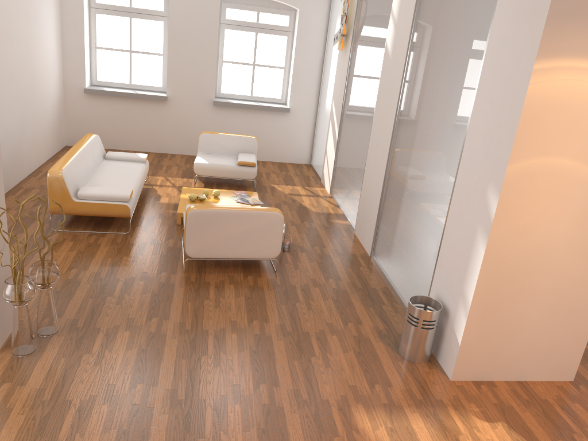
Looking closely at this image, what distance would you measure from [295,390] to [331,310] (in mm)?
1147

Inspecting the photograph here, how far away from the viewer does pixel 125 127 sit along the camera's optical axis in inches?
345

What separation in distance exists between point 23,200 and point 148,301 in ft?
9.48

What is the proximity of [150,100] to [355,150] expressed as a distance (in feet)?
13.1

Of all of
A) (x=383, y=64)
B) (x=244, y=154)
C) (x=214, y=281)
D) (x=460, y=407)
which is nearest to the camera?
(x=460, y=407)

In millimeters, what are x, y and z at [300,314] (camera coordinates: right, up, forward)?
(56, -804, 4336)

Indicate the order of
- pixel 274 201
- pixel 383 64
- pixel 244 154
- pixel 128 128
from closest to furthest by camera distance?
pixel 383 64 → pixel 274 201 → pixel 244 154 → pixel 128 128

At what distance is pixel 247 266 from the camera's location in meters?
5.10

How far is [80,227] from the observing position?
5550mm

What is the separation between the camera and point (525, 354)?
3.72 meters

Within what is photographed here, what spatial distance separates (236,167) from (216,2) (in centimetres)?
293

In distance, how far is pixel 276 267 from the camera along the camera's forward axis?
5151 millimetres

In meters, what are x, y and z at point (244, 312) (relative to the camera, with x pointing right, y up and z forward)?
(-0.41, -0.77, 4.28)

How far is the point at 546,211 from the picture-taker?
10.9ft

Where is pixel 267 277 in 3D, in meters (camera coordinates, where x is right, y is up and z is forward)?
(-0.26, -0.55, 4.92)

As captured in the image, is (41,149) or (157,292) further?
(41,149)

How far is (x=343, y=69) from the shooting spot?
735cm

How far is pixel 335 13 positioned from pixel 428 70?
427 centimetres

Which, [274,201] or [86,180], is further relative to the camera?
[274,201]

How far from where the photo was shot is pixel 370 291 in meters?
4.90

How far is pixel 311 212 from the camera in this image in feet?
22.6

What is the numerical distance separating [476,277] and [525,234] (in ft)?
1.39

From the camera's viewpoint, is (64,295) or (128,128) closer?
(64,295)
